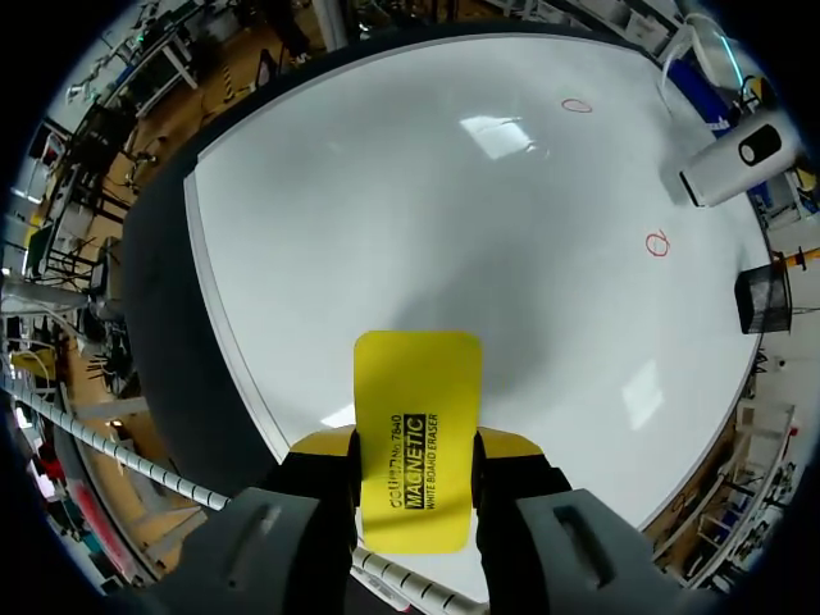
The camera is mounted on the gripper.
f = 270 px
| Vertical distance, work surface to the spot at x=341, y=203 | 0.0 inches |
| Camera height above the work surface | 6.3 inches |
